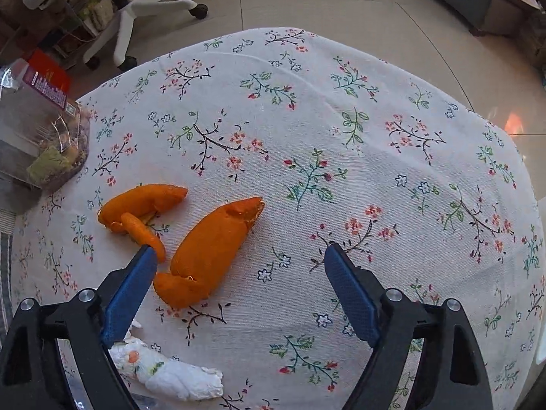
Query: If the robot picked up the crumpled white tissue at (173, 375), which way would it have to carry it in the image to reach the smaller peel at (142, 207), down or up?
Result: up
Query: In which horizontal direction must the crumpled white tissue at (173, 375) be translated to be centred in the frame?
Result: right
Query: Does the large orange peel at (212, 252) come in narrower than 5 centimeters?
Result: yes
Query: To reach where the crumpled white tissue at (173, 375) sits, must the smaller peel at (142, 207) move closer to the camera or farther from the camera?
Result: closer
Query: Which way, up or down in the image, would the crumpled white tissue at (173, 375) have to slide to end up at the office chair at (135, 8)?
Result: up
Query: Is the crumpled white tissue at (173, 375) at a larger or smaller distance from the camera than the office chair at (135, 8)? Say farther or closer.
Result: closer
